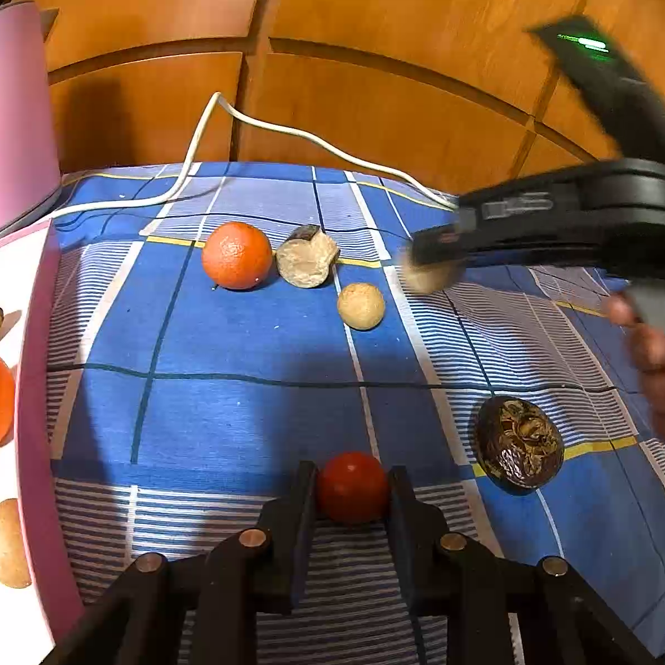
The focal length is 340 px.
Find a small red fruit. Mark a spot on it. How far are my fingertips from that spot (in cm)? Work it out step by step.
Where the fingertips would meet: at (349, 473), depth ~ 13.1 cm
Small red fruit: at (353, 487), depth ~ 10.7 cm
Ahead = object depth - fingertip depth = 10.7 - 13.1 = -2.4 cm
Right of the fingertips ~ 0.1 cm
Down from the fingertips ~ -0.2 cm
Straight-line distance = sqrt(ahead**2 + right**2 + down**2) = sqrt((-2.4)**2 + 0.1**2 + (-0.2)**2) = 2.4 cm
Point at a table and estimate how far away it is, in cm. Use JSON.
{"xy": [241, 414], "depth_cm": 13.1}
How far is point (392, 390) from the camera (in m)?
0.161
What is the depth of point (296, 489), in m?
0.102
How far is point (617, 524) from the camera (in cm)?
13.5
